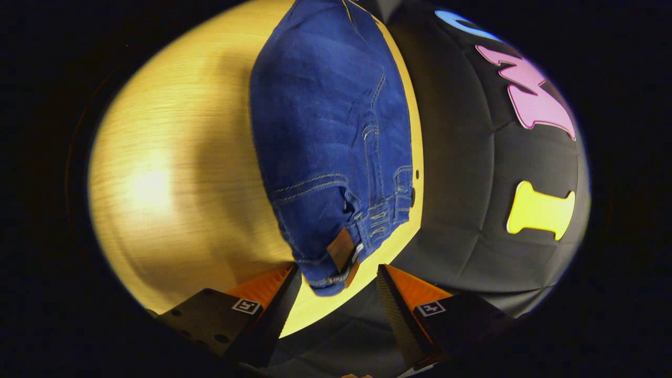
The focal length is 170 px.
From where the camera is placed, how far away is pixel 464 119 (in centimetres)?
35.5

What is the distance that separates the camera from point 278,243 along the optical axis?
134mm

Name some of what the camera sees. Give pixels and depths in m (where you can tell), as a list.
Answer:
- black cloth wall (472, 172): 0.392 m
- jeans (336, 247)

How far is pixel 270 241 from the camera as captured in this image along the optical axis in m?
0.128

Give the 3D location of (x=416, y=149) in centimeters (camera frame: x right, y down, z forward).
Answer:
(23.0, -14.4, 43.8)

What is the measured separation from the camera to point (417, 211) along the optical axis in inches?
20.09

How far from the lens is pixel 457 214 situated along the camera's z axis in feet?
1.509

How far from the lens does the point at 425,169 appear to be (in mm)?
519

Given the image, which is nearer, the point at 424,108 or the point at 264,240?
the point at 264,240

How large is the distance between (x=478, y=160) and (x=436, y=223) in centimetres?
29.2

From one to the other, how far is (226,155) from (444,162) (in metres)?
0.557

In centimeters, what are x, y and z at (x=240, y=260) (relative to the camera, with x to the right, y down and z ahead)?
(-7.5, 6.0, 10.8)

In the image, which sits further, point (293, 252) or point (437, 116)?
point (437, 116)

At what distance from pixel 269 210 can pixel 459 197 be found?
1.801ft

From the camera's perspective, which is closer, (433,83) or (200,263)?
(200,263)

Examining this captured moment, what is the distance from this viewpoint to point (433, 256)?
0.558 metres

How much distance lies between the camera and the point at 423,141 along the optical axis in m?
0.492

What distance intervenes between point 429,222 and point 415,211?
0.119 m
